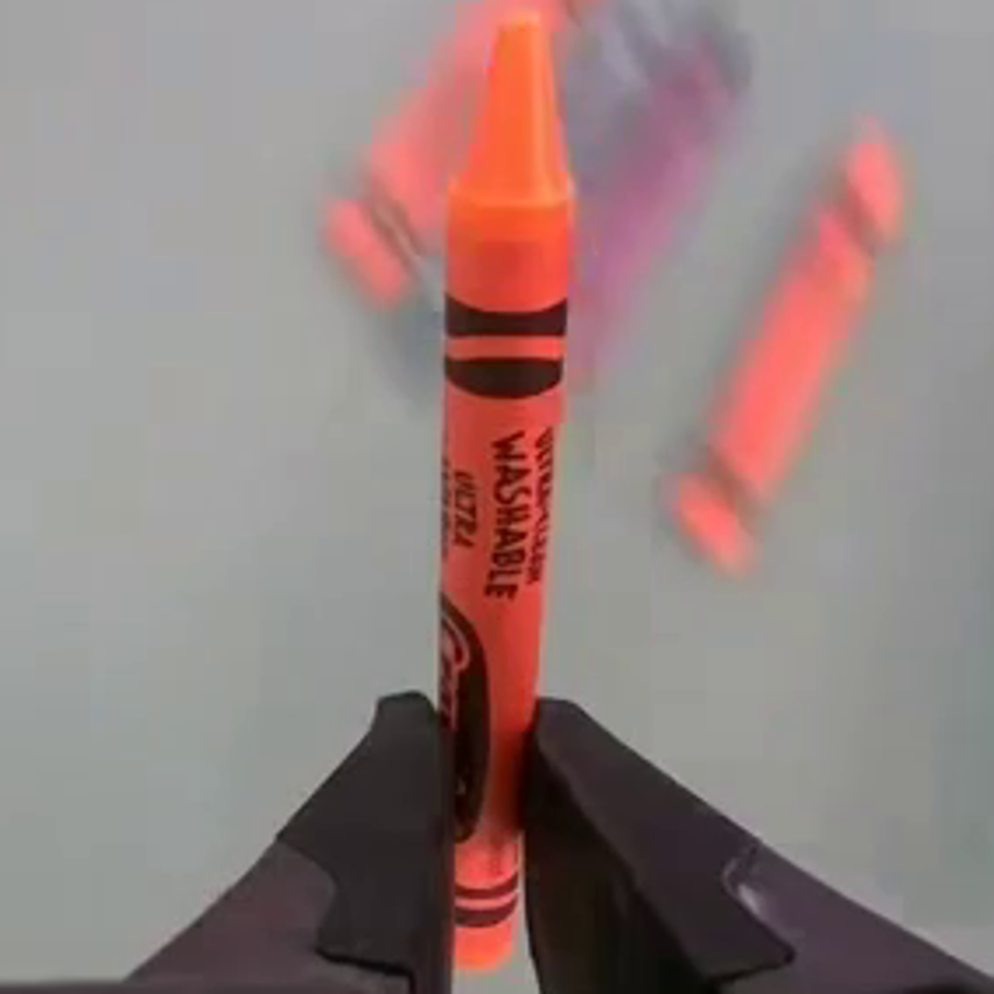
(1) What distance is the orange crayon near (x=764, y=414) from the camera at, in millimeters? Digits only.
Solution: 216
(2) The orange crayon near (x=764, y=414) width, in millimeters? Digits only.
Solution: 17
